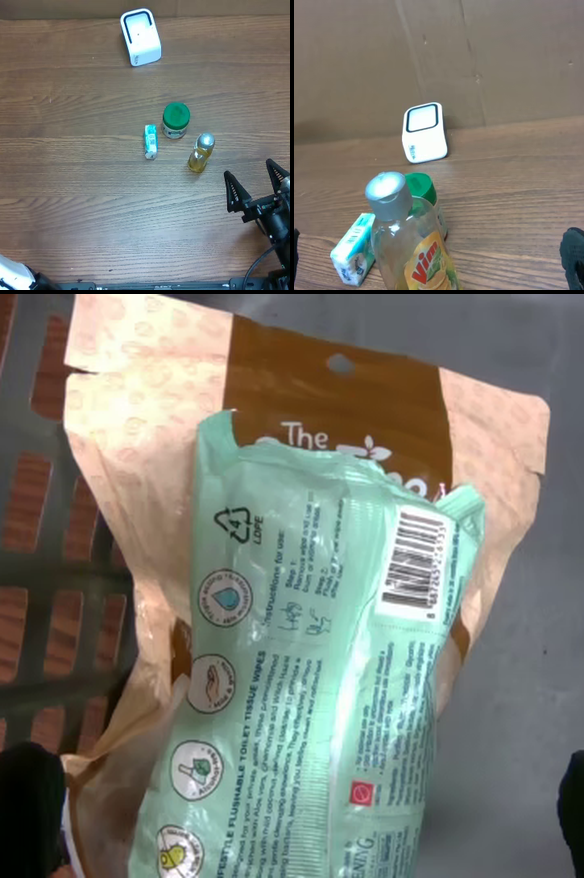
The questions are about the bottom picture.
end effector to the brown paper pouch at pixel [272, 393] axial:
0.085 m
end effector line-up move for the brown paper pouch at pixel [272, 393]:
left 0.009 m / up 0.056 m
